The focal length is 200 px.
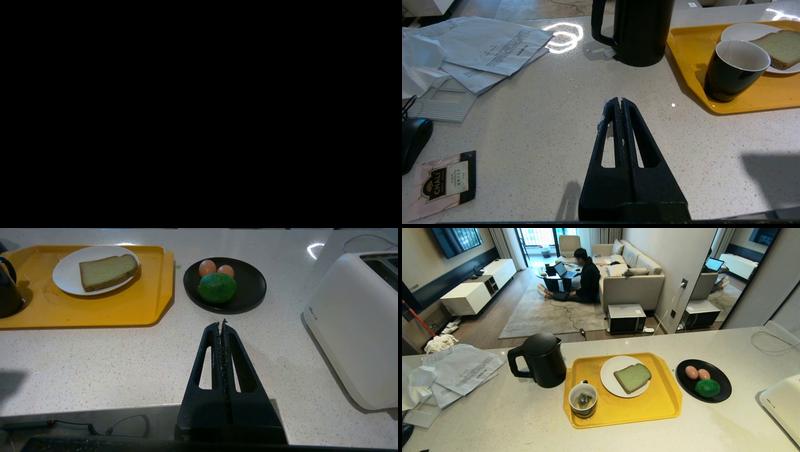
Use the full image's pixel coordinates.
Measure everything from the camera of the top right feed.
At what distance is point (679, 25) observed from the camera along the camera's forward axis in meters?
0.594

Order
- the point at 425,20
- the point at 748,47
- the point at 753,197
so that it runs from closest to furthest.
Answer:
the point at 753,197 < the point at 748,47 < the point at 425,20

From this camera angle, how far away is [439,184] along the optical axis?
1.055ft

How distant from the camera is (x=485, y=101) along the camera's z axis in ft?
1.398

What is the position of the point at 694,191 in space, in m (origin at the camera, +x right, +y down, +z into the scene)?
(0.146, 0.120, 0.316)

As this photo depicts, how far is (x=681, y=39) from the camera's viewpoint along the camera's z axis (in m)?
0.555

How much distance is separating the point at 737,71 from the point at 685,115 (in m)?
0.116

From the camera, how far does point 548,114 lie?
0.406 meters

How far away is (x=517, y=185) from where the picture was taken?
1.057 feet

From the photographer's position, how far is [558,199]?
12.20 inches

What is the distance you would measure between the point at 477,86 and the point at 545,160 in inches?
9.39

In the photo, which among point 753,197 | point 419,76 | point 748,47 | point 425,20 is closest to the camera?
point 753,197

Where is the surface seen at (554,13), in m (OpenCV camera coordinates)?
(-0.516, -1.116, 2.208)

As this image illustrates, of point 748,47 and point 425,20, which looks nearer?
point 748,47

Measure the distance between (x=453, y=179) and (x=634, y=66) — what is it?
0.425 m

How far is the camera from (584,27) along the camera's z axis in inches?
23.54

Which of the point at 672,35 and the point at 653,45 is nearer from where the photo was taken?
the point at 653,45

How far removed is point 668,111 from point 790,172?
0.715 ft

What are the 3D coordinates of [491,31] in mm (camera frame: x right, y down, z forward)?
(-315, -240, 577)

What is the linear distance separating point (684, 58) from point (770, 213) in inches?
13.06

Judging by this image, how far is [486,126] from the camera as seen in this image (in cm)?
39.1

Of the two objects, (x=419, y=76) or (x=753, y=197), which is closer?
(x=753, y=197)

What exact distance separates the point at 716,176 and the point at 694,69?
25.9 cm
